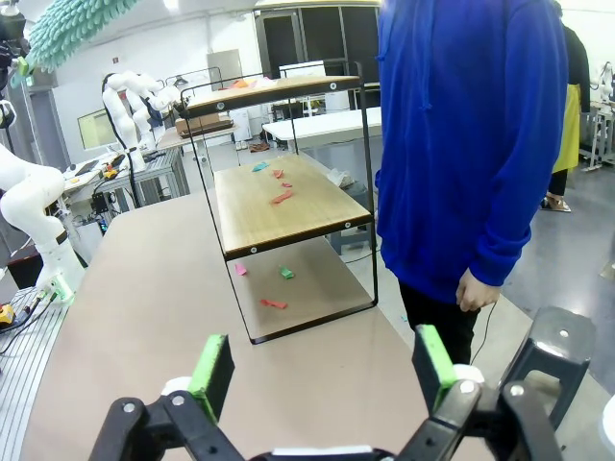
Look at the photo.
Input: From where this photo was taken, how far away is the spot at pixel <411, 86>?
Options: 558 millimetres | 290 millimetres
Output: 558 millimetres
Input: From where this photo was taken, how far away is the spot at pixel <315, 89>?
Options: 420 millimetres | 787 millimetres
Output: 420 millimetres
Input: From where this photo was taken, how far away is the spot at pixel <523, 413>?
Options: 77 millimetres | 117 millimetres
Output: 77 millimetres
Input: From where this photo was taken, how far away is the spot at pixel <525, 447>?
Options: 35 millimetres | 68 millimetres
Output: 68 millimetres
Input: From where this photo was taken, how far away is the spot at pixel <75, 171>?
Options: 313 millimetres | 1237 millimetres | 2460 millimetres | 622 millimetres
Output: 2460 millimetres
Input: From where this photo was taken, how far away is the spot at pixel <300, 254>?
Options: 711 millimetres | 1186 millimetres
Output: 711 millimetres
